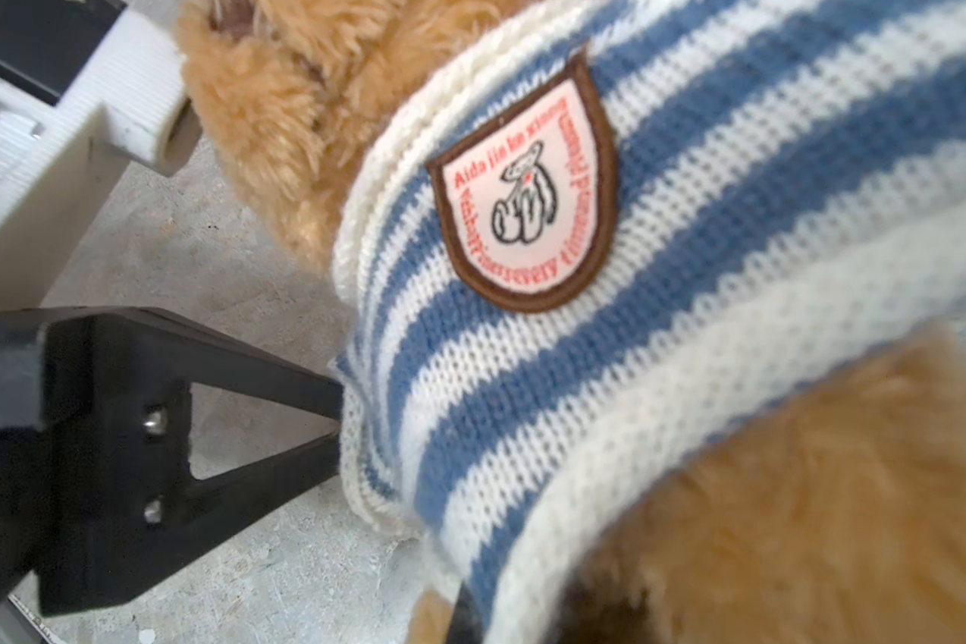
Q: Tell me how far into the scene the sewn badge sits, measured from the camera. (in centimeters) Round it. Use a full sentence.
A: The scene depth at the sewn badge is 8 centimetres.
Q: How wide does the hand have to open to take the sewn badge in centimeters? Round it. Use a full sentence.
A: The width across the sewn badge works out to 3 centimetres.
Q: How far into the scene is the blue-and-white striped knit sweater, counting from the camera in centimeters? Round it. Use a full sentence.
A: The depth of the blue-and-white striped knit sweater is 6 centimetres.
